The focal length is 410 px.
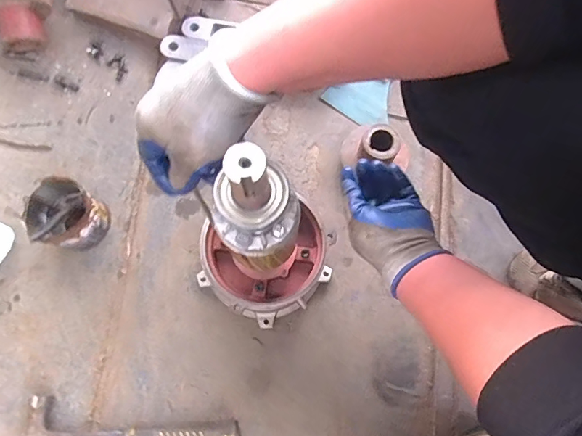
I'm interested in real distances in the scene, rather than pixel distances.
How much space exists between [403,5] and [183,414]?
2.014 ft

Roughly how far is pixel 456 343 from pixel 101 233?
0.595m

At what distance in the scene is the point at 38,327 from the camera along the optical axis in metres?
0.685

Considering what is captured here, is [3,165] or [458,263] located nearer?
[458,263]

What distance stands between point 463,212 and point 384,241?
0.320m

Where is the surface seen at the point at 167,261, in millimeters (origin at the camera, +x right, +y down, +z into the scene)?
(-207, 75, 699)

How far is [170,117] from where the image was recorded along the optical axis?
12.92 inches

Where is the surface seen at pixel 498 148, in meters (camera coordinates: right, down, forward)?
(0.180, -0.059, 0.354)

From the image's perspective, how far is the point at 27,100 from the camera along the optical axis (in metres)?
0.795

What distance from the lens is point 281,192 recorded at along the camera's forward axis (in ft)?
1.108

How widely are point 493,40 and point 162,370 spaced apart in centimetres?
62.2

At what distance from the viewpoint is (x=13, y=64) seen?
81.2 cm

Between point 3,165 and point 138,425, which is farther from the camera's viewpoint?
point 3,165

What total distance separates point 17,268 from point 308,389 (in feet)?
1.721

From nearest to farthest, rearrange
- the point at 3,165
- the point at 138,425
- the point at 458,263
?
the point at 458,263, the point at 138,425, the point at 3,165

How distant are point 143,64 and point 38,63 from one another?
0.201 metres

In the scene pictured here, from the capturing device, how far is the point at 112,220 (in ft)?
2.374

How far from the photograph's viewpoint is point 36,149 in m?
0.771

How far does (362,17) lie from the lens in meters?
0.273

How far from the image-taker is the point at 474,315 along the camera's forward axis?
13.55 inches

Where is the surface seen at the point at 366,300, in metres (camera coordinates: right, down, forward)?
(0.128, 0.140, 0.679)

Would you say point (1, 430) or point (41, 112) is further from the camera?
point (41, 112)

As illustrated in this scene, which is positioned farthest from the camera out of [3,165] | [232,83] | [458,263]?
[3,165]
